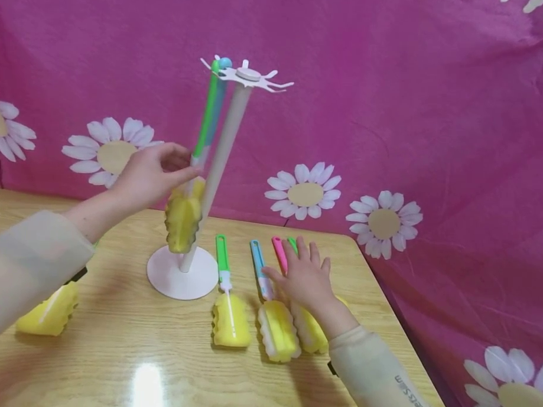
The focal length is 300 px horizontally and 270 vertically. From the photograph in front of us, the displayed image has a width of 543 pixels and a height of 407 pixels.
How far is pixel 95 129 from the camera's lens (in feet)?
1.536

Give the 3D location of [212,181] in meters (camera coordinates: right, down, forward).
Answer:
(-0.080, -0.034, 0.399)

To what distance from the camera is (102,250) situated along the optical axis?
20.21 inches

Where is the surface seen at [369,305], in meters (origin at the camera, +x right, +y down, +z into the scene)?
(0.198, 0.233, 0.646)

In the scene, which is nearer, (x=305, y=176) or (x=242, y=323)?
(x=242, y=323)

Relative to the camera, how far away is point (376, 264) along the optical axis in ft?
2.409

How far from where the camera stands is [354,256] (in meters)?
0.764

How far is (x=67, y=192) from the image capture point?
55.7 cm

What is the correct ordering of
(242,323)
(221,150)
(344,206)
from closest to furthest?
(221,150) < (242,323) < (344,206)

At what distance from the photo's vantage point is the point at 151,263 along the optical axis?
20.79 inches

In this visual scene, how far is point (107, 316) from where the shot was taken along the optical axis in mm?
429

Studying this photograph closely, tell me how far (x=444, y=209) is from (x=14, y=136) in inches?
30.80

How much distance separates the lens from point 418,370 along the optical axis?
0.571 m

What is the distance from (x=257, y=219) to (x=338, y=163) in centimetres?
23.1

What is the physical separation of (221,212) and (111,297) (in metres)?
0.323

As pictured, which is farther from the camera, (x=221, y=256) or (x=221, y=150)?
(x=221, y=256)

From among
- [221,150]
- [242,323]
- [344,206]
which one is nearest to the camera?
[221,150]

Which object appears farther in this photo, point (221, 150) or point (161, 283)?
point (161, 283)

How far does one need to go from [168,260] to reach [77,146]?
0.281 meters

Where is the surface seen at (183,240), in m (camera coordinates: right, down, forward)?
(-0.121, 0.057, 0.398)

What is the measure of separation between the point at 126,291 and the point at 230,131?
0.351 m

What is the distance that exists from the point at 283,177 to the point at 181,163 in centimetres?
30.4

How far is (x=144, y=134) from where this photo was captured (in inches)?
20.08
